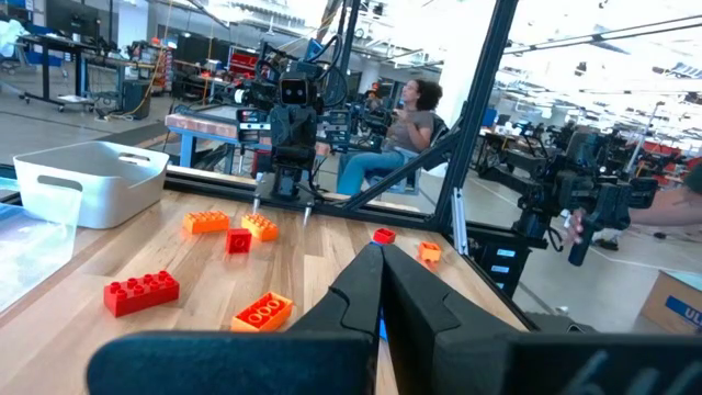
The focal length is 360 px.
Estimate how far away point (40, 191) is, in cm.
47.9
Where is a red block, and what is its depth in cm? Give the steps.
Location: (133, 295)
Edges: (137, 278), (145, 307)
Size in pixels = sqrt((145 - 137)^2 + (307 - 278)^2) = 30 px
Physical size ≈ 3.2 cm
Distance = focal length * physical size / size in pixels = 360 * 3.2 / 30 = 38.4 cm
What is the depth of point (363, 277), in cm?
8.2
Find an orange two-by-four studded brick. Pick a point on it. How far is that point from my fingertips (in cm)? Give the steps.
Where the fingertips would meet: at (386, 262), depth ≈ 11.0 cm
Orange two-by-four studded brick: at (261, 228), depth ≈ 59.0 cm
Ahead = object depth - fingertip depth = 59.0 - 11.0 = 48.0 cm
Right of the fingertips ≈ -16.2 cm
Down from the fingertips ≈ 2.7 cm
Straight-line distance = sqrt(ahead^2 + right^2 + down^2) = sqrt(48.0^2 + (-16.2)^2 + 2.7^2) = 50.7 cm
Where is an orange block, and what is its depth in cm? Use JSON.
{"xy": [264, 316], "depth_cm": 37.3}
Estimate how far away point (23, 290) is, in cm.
35.9
